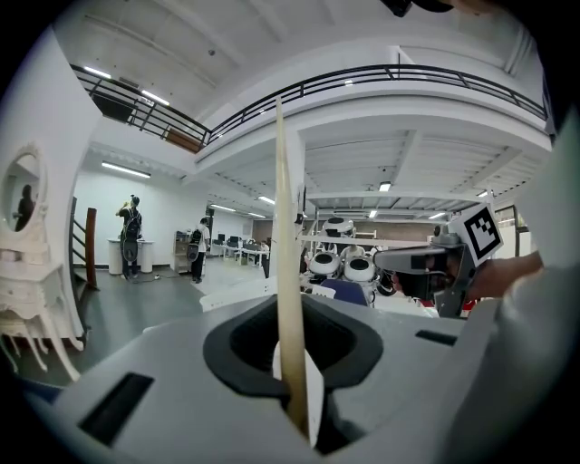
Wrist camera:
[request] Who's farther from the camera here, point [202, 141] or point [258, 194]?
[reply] point [258, 194]
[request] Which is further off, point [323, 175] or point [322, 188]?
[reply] point [322, 188]
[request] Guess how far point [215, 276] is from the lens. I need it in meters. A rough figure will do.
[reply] around 3.7 meters
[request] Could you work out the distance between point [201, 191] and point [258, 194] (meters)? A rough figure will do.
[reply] around 1.9 meters
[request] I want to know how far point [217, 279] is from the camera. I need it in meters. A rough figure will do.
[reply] around 3.5 meters
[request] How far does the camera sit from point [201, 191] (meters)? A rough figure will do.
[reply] around 3.9 meters
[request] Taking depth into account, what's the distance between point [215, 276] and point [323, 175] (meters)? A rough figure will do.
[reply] around 4.1 meters
